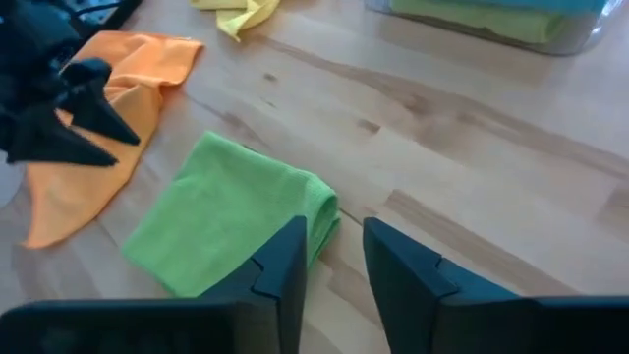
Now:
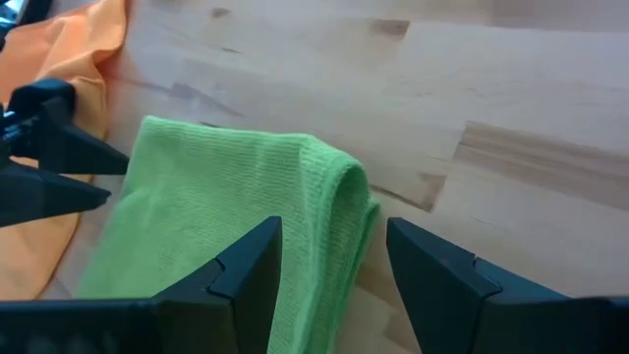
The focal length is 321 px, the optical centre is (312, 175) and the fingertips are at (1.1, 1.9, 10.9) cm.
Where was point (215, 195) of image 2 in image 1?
[248, 192]
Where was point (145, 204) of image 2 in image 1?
[194, 187]
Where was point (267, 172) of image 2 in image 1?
[285, 187]
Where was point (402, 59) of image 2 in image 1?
[371, 145]
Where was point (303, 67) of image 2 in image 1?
[315, 131]
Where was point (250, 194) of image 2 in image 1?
[271, 196]
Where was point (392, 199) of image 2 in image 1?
[347, 216]
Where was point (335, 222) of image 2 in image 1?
[316, 224]
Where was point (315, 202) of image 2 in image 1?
[310, 210]
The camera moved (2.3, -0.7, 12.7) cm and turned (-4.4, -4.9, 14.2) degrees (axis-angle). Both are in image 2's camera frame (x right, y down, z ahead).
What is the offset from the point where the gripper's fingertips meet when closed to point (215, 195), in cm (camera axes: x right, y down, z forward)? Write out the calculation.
Same point in image 1: (248, 192)
Lens distortion: small
Corrected for the turn = (248, 192) rotated by (4.4, 4.9, -14.2) degrees = (279, 179)
Shift in x = 279 - 215 = 64 px
Pixels from centre = 279 - 312 = -33 px
Depth = (focal length × move right - pixels from centre × move ahead) / shift = (321 × 2.3 - (-33) × 12.7) / 64 = (738.3 - (-419.1)) / 64 = 1157.4 / 64 = 18.1 cm
Right of the camera = (x - centre x) × depth / focal length = (215 - 312) × 18.1 / 321 = -5.5 cm
Down from the camera = (y - centre y) × depth / focal length = (195 - 175) × 18.1 / 321 = 1.1 cm
From the fingertips = (right, down, depth) - fingertips = (-5.5, 1.1, 18.1) - (1.1, 1.9, 10.9) = (-6.6, -0.8, 7.2) cm
Between the fingers? no
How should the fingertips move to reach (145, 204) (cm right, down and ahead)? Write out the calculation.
Same point in image 1: (194, 187)
Lens distortion: small
Corrected for the turn = (194, 187) rotated by (4.4, 4.9, -14.2) degrees = (228, 187)
Shift in x = 228 - 145 = 83 px
Pixels from centre = 228 - 312 = -84 px
Depth = (focal length × move right - pixels from centre × move ahead) / shift = (321 × 2.3 - (-84) × 12.7) / 83 = (738.3 - (-1066.8)) / 83 = 1805.1 / 83 = 21.7 cm
Right of the camera = (x - centre x) × depth / focal length = (145 - 312) × 21.7 / 321 = -11.3 cm
Down from the camera = (y - centre y) × depth / focal length = (204 - 175) × 21.7 / 321 = 2.0 cm
From the fingertips = (right, down, depth) - fingertips = (-11.3, 2.0, 21.7) - (1.1, 1.9, 10.9) = (-12.4, 0.1, 10.8) cm
Between the fingers? no
